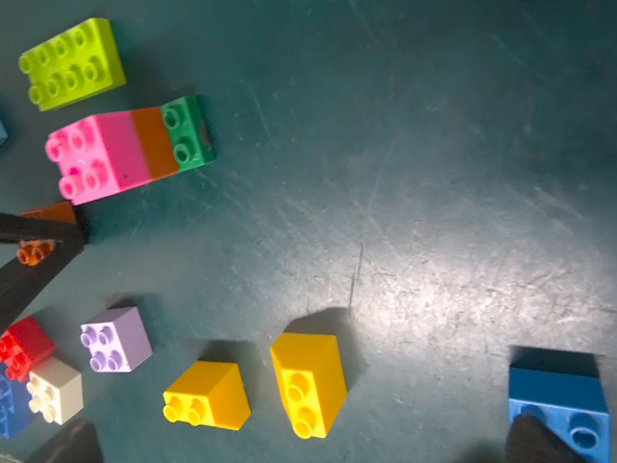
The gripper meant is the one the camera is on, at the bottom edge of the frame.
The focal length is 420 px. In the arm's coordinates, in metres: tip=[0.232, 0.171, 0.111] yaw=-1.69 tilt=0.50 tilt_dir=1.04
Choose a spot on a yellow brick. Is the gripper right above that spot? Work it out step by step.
Yellow brick: pixel (307, 363)
Spot straight below the gripper: (402, 272)
Offset right in the image ≈ -0.035 m
Offset up in the image ≈ -0.039 m
Image right, in the arm's axes = (cos(yaw), sin(yaw)) = (cos(-1.69), sin(-1.69)) = (-0.119, -0.993)
Image up, in the arm's axes = (-sin(yaw), cos(yaw)) = (0.993, -0.119)
Move = offset right × image right + offset up × image up = -0.035 × (-0.119, -0.993) + (-0.039) × (0.993, -0.119) = (-0.035, 0.039) m
New position = tip + move = (0.232, 0.171) + (-0.035, 0.039) = (0.197, 0.210) m
Length of the move = √((-0.035)² + 0.039²) = 0.052 m
Lined up (within 0.02 m)? 0.052 ≥ 0.02, so no
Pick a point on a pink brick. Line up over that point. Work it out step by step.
Pink brick: pixel (94, 149)
Spot straight below the gripper: (402, 272)
Offset right in the image ≈ -0.123 m
Offset up in the image ≈ 0.049 m
Image right, in the arm's axes = (cos(yaw), sin(yaw)) = (cos(-1.69), sin(-1.69)) = (-0.119, -0.993)
Image up, in the arm's axes = (-sin(yaw), cos(yaw)) = (0.993, -0.119)
Move = offset right × image right + offset up × image up = -0.123 × (-0.119, -0.993) + 0.049 × (0.993, -0.119) = (0.063, 0.116) m
New position = tip + move = (0.232, 0.171) + (0.063, 0.116) = (0.295, 0.287) m
Length of the move = √(0.063² + 0.116²) = 0.132 m
Lined up before the move (within 0.02 m)? 0.132 ≥ 0.02, so no
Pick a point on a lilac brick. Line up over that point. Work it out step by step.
Lilac brick: pixel (115, 342)
Spot straight below the gripper: (402, 272)
Offset right in the image ≈ -0.165 m
Offset up in the image ≈ -0.068 m
Image right, in the arm's axes = (cos(yaw), sin(yaw)) = (cos(-1.69), sin(-1.69)) = (-0.119, -0.993)
Image up, in the arm's axes = (-sin(yaw), cos(yaw)) = (0.993, -0.119)
Move = offset right × image right + offset up × image up = -0.165 × (-0.119, -0.993) + (-0.068) × (0.993, -0.119) = (-0.048, 0.172) m
New position = tip + move = (0.232, 0.171) + (-0.048, 0.172) = (0.184, 0.343) m
Length of the move = √((-0.048)² + 0.172²) = 0.179 m
Lined up before the move (within 0.02 m)? 0.179 ≥ 0.02, so no
